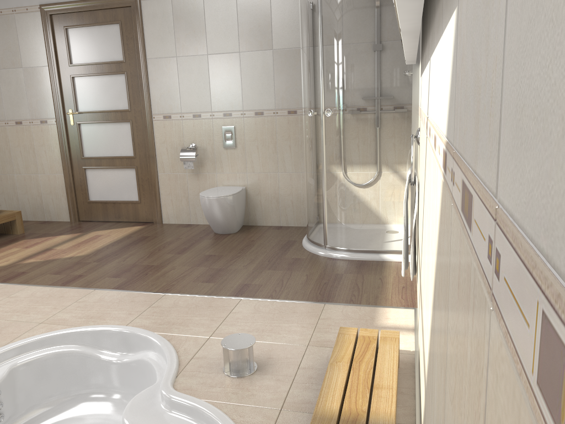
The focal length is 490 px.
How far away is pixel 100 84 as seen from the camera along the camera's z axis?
474 cm

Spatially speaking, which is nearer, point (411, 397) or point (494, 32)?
point (494, 32)

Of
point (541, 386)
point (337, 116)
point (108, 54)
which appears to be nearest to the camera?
point (541, 386)

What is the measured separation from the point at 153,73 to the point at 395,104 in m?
2.41

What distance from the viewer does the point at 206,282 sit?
3.20 m

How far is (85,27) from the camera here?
4.64 meters

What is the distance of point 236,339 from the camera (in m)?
2.13

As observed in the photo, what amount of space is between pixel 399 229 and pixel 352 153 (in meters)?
0.62

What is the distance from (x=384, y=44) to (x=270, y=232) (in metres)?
1.90

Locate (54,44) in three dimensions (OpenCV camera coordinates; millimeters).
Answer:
(-2206, -1623, 4743)

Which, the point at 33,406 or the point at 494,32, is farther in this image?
the point at 33,406

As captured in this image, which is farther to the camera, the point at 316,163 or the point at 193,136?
the point at 193,136

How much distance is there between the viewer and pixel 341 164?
3.43 meters

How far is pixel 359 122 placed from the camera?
3.32 metres

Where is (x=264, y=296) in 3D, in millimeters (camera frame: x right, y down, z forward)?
(-107, 506, 2926)

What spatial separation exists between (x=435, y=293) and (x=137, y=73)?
169 inches

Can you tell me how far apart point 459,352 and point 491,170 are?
0.79 feet

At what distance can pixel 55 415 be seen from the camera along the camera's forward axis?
2478mm

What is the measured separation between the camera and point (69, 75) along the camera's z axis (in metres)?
4.78

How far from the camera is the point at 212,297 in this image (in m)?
2.94

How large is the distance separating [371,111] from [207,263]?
1582mm

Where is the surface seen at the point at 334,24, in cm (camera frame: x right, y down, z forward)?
(35, -124, 324)

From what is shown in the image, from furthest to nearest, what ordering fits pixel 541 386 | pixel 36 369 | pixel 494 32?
pixel 36 369 > pixel 494 32 > pixel 541 386
